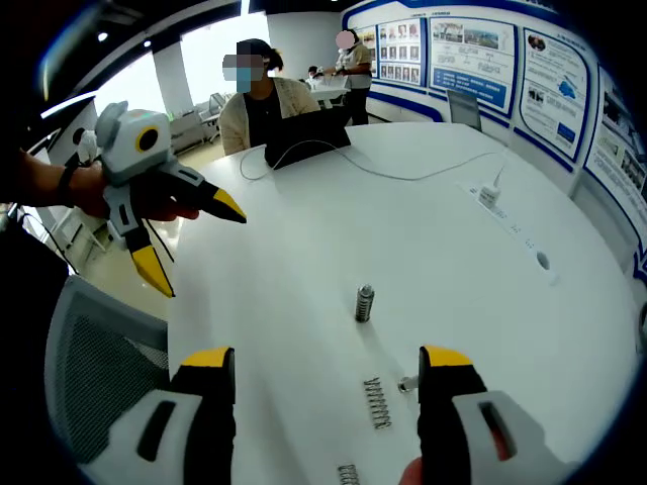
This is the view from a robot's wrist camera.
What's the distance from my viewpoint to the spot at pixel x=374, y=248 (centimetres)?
28

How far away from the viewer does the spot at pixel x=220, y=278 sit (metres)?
0.27

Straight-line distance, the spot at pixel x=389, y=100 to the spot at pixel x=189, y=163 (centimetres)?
332

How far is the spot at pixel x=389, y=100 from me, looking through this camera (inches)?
102

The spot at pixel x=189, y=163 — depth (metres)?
2.72

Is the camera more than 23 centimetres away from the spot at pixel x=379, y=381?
no

